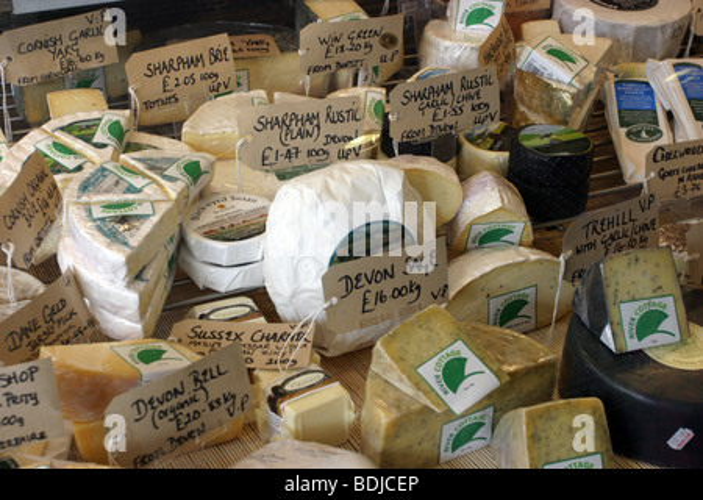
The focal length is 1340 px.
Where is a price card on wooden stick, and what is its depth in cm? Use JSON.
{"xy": [178, 410], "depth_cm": 100.4}
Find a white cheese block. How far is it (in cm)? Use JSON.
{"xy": [328, 235], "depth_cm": 110.5}
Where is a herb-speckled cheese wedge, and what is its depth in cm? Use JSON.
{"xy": [449, 430], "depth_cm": 102.9}
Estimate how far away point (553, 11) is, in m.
1.55
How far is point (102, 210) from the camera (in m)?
1.12
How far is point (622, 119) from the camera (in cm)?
141.9
